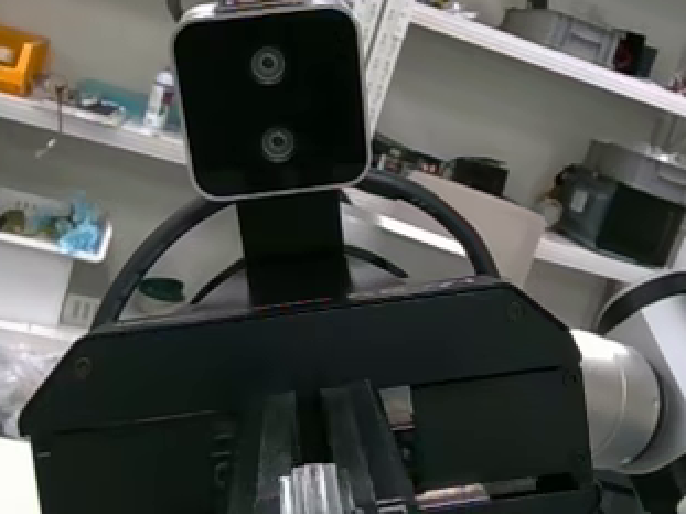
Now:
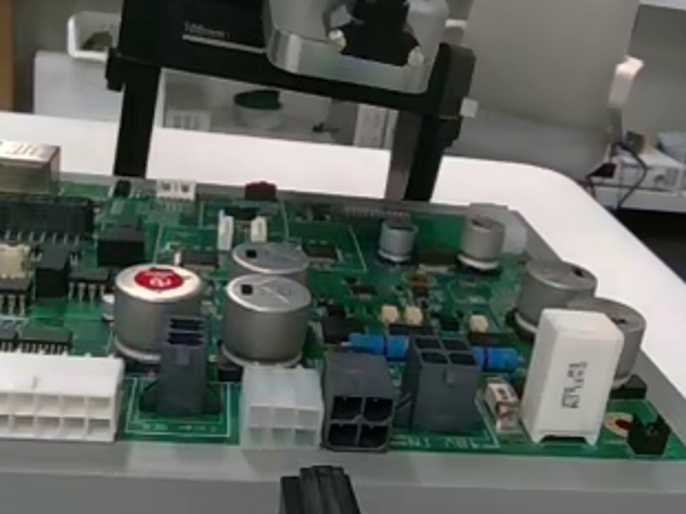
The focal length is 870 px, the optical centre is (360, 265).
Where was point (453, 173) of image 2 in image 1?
out of view
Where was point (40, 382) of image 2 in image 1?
out of view
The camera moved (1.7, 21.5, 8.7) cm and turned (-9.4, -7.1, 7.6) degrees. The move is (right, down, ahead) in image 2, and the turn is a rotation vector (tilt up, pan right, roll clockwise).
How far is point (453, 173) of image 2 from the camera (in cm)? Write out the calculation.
Match in image 1: out of view, so can't triangulate
Depth ≈ 88.9 cm
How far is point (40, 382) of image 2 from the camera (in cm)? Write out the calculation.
Match in image 1: out of view, so can't triangulate
Depth ≈ 15.2 cm
